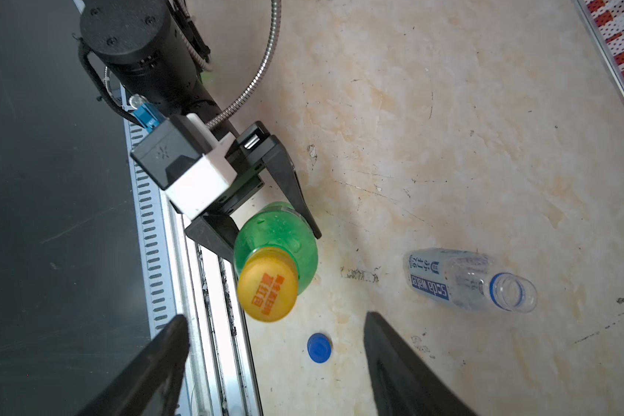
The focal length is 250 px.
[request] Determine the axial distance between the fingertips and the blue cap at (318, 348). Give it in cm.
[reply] It's 15.5 centimetres.
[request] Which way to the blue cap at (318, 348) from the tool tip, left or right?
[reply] Right.
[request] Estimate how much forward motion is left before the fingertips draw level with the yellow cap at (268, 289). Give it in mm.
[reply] 38 millimetres or so.
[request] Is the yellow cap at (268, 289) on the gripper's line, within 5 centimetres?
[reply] yes
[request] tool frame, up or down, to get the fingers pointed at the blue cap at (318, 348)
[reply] Move down.
